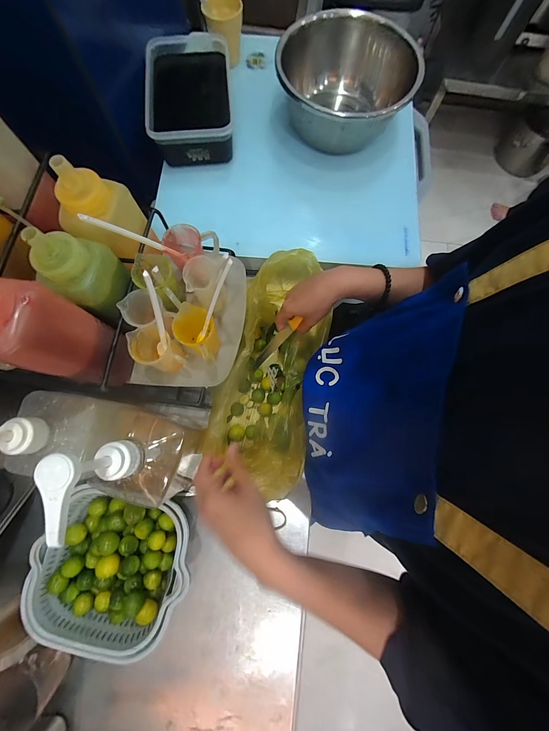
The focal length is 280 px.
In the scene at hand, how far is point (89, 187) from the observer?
334 millimetres

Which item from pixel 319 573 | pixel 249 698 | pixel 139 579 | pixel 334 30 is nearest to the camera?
pixel 319 573

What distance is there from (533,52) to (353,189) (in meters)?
1.39

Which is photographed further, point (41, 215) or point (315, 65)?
point (315, 65)

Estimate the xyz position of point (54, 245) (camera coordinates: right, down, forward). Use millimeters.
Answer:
(-238, -130, 303)

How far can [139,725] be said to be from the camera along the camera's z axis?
41.7 centimetres

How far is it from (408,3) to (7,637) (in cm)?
211.0

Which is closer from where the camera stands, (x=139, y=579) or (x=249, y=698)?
(x=139, y=579)

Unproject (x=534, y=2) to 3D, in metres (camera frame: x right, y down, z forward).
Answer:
(0.944, -1.320, 1.013)

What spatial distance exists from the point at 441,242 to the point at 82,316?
1716mm

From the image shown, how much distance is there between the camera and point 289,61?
1.808 feet

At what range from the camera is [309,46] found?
0.55 metres

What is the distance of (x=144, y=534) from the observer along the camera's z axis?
1.358 feet

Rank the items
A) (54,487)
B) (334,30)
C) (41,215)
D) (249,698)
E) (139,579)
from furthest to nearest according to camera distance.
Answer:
(334,30) → (249,698) → (139,579) → (41,215) → (54,487)

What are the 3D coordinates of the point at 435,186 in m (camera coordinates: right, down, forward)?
(0.847, -0.945, 1.472)

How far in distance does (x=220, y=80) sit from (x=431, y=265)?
23.77 inches

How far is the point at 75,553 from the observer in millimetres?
417

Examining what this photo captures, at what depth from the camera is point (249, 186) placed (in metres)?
0.58

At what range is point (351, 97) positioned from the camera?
1.993 ft

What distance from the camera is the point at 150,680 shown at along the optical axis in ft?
1.38

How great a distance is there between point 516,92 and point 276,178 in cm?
140.8

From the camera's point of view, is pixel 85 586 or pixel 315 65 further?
pixel 315 65

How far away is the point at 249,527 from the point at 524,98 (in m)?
1.95
